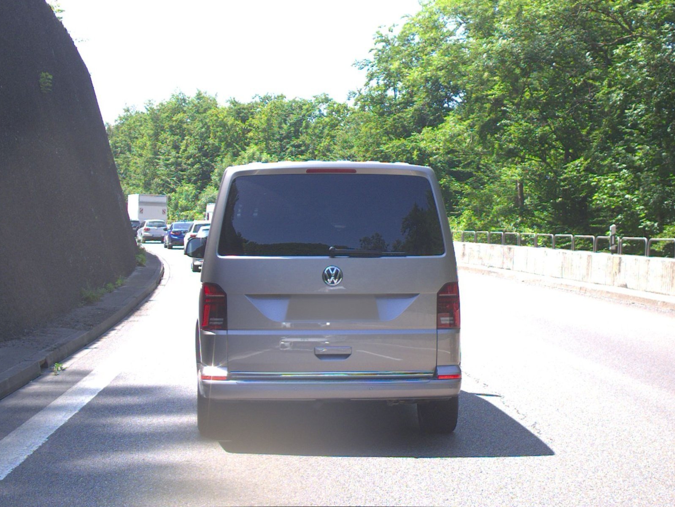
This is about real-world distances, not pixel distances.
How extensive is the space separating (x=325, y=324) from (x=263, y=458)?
41.8 inches

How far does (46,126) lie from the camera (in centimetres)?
2429

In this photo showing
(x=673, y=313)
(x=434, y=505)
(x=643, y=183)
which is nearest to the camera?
(x=434, y=505)

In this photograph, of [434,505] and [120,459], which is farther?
[120,459]

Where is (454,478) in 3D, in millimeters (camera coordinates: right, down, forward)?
(728, 1380, 8963)

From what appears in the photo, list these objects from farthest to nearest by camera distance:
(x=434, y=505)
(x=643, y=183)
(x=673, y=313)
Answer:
(x=643, y=183), (x=673, y=313), (x=434, y=505)

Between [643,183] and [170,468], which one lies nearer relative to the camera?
[170,468]

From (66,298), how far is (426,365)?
41.5ft

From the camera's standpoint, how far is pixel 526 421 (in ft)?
37.1

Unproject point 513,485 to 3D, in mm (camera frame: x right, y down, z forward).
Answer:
(1056, 1379, 8685)

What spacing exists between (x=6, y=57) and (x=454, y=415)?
13984 millimetres

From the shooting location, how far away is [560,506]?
26.3 feet

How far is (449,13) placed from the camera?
214 feet

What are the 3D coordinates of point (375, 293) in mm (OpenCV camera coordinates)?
(246, 259, 9393)

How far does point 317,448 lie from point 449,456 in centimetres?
94

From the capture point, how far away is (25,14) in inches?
1014

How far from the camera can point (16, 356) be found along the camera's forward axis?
15.4m

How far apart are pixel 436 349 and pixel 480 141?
58.7m

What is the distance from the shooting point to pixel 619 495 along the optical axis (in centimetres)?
831

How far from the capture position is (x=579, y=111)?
196ft

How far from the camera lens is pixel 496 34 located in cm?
5600

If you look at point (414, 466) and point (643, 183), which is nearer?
point (414, 466)

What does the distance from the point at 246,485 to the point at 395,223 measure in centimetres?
196
